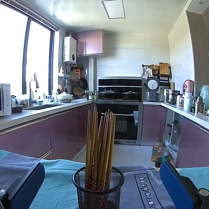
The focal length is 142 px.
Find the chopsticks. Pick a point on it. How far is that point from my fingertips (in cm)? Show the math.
Where the fingertips would meet: at (102, 163), depth ≈ 12.9 cm
Chopsticks: at (100, 144), depth ≈ 27.9 cm
Ahead = object depth - fingertip depth = 27.9 - 12.9 = 15.0 cm
Right of the fingertips ≈ -0.3 cm
Down from the fingertips ≈ 0.2 cm
Total distance = √(ahead² + right² + down²) = √(15.0² + (-0.3)² + 0.2²) = 15.0 cm
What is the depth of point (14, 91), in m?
1.577
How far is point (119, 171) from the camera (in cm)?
24.4
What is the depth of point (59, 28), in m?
2.175
